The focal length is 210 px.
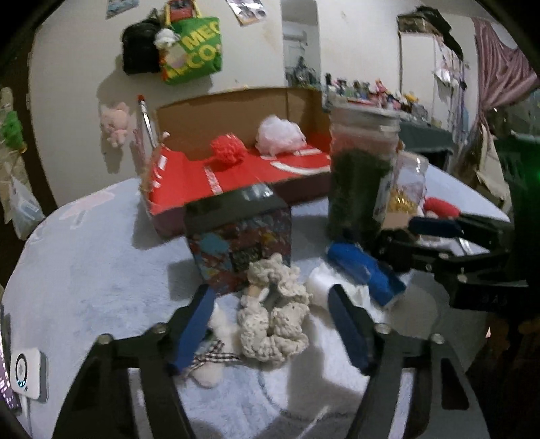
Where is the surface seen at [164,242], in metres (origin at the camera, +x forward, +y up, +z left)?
(0.202, -0.009, 0.114)

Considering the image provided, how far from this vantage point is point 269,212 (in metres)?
0.127

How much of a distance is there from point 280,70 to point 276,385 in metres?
1.496

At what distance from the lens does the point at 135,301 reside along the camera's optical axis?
5.68 inches

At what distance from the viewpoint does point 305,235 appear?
204 millimetres

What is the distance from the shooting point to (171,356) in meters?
0.060

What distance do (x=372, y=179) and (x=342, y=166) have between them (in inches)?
1.03

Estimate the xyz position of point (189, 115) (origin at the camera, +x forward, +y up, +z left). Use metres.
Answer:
(0.341, 0.237, 0.162)

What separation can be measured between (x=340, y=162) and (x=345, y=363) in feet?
0.476

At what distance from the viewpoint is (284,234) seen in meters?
0.142

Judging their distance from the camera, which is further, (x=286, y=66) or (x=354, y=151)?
(x=286, y=66)

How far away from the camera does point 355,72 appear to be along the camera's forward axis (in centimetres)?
119.7

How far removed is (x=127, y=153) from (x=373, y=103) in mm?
1607

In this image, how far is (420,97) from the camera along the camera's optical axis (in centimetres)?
122.6

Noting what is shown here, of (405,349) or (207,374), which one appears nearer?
(405,349)

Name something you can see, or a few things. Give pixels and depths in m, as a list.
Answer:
- blue packet (368, 270): 0.146 m
- cream crocheted scrunchie (275, 313): 0.113 m
- red pom-pom (228, 151): 0.321 m
- white fluffy toy (215, 351): 0.105 m
- red-lined cardboard box (242, 172): 0.326 m
- pink puff (281, 134): 0.361 m

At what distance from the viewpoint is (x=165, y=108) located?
1.025 ft

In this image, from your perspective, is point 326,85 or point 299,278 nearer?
point 299,278
